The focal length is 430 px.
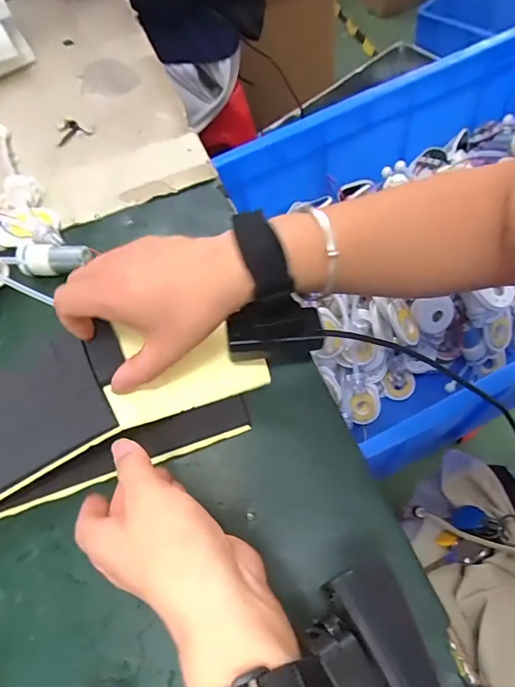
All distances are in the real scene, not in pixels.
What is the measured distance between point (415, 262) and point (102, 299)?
0.204 metres

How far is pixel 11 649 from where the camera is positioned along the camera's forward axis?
0.261 m

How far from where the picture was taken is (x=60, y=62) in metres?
0.622

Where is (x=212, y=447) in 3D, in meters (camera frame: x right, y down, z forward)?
(-0.033, 0.082, 0.318)

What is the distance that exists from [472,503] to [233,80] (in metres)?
0.938

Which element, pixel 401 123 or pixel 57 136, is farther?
pixel 401 123

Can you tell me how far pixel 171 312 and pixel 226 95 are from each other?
853 mm

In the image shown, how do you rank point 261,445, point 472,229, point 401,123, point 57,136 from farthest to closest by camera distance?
point 401,123
point 57,136
point 261,445
point 472,229

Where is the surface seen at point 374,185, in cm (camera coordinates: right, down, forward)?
(17.1, -21.7, 63.9)

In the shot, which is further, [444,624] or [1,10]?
[1,10]

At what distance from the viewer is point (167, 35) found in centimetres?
92.1

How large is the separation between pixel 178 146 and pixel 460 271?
35.7 centimetres

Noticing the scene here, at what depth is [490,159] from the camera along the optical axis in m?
0.623

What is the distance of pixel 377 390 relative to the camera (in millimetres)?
576

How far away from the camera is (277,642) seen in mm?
157

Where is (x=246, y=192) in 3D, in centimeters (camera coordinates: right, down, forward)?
(-1.1, -19.0, 60.4)

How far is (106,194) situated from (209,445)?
0.998 ft

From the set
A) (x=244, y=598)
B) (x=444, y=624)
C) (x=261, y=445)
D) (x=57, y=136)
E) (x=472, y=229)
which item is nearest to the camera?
(x=244, y=598)

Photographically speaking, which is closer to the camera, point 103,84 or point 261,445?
point 261,445

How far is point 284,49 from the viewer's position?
1.263 meters

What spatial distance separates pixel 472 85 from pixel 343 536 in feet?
2.111

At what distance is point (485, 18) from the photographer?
59.40 inches

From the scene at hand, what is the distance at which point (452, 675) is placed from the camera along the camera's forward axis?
0.216m
